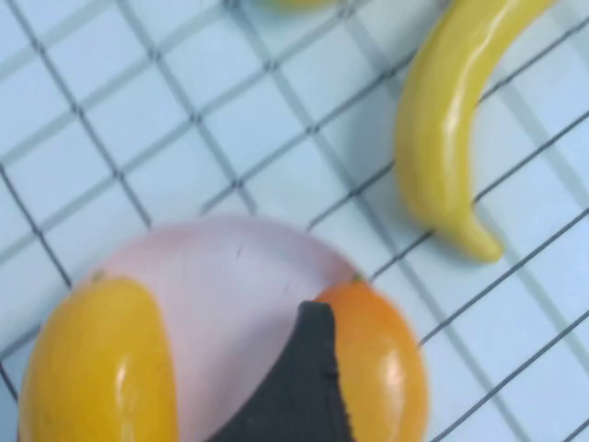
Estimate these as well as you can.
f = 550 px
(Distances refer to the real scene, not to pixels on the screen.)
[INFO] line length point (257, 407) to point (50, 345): 17.7 cm.
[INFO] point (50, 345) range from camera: 22.1 cm.
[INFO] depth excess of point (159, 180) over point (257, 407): 22.1 cm.
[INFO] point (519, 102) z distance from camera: 29.2 cm.
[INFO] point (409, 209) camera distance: 27.4 cm.
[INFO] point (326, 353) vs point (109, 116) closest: Point (326, 353).
